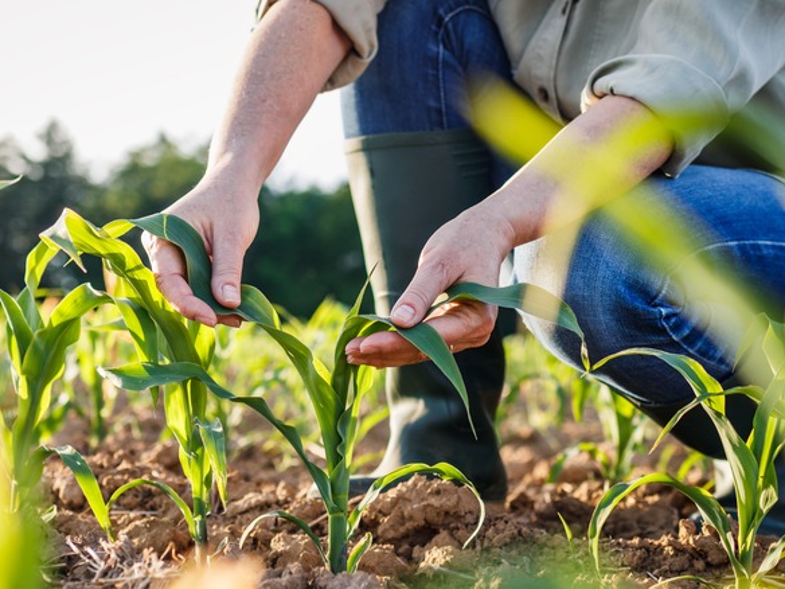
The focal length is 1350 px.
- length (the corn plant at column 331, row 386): 11 inches.
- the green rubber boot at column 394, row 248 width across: 5 inches.
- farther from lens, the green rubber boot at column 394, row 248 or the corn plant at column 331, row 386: The green rubber boot.
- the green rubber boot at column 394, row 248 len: 16 inches.
